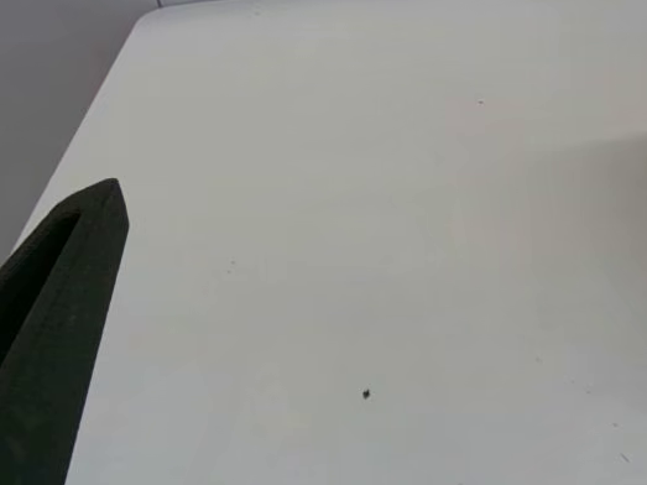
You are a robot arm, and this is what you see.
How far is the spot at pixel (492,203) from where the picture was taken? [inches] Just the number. 18.0
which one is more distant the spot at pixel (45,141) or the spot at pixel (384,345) spot at pixel (45,141)
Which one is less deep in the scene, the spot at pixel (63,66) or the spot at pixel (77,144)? spot at pixel (77,144)
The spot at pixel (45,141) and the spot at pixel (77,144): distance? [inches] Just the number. 12.2
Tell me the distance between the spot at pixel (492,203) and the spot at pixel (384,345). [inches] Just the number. 4.7
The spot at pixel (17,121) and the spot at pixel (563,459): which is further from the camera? spot at pixel (17,121)
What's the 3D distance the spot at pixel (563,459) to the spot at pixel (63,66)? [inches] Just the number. 25.5
